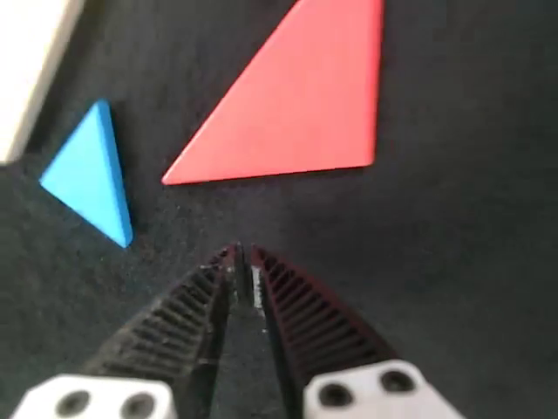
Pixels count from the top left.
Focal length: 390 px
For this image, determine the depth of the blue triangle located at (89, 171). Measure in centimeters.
12.8

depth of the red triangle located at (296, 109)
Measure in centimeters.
12.7

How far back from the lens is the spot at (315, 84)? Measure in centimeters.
12.5

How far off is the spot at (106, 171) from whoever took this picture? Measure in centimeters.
12.9

